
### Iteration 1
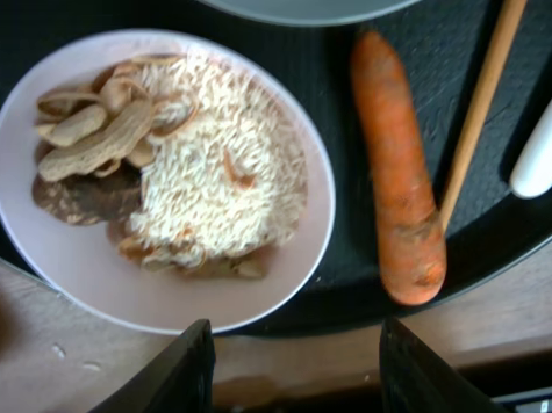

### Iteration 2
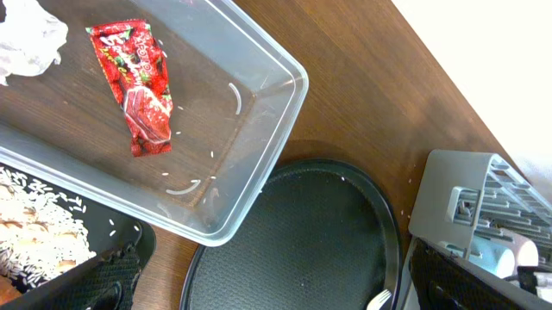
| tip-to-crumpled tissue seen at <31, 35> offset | 21 cm to the left; 6 cm up; 19 cm forward |
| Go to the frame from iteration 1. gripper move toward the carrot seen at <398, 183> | 4 cm to the right; 1 cm up; 8 cm forward |
